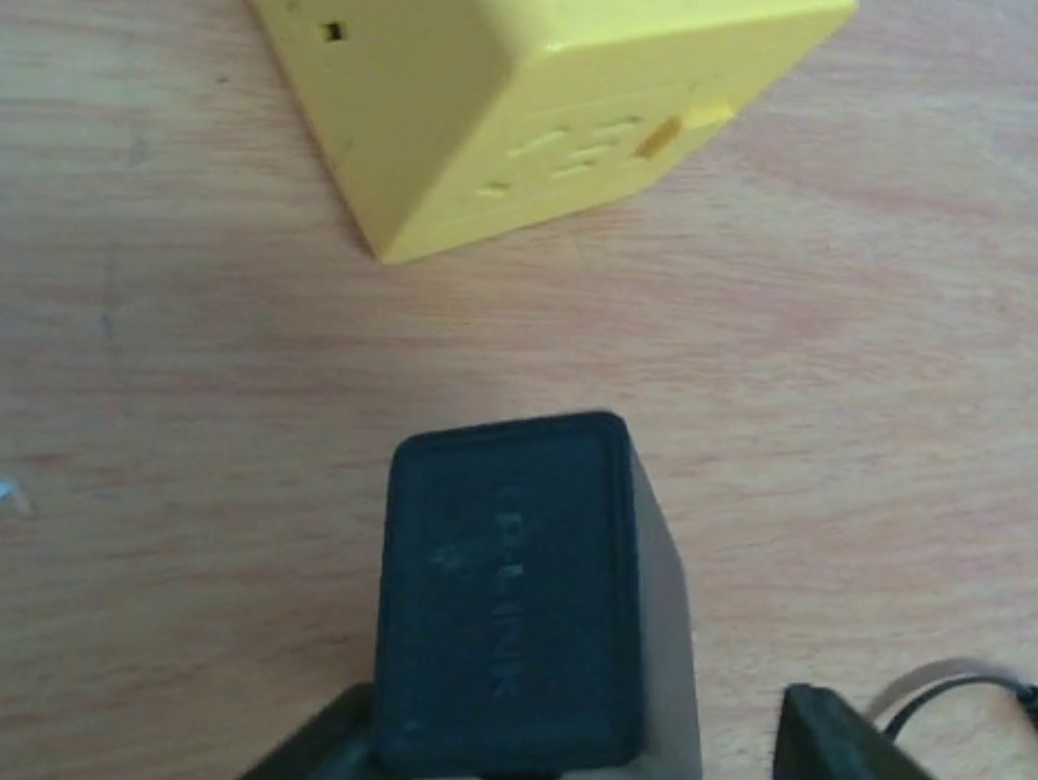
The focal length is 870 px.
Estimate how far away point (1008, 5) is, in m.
0.26
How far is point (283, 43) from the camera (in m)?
0.13
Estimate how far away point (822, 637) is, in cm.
16.4
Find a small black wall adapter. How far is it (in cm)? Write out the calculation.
Pixel: (533, 604)
Endpoints: (512, 423), (539, 774)
Span in the image = √((539 − 512)² + (774 − 423)²) = 352 px
Physical span ≈ 3.2 cm
Distance = focal length × physical span / span in the image = 870 × 3.2 / 352 = 7.9 cm
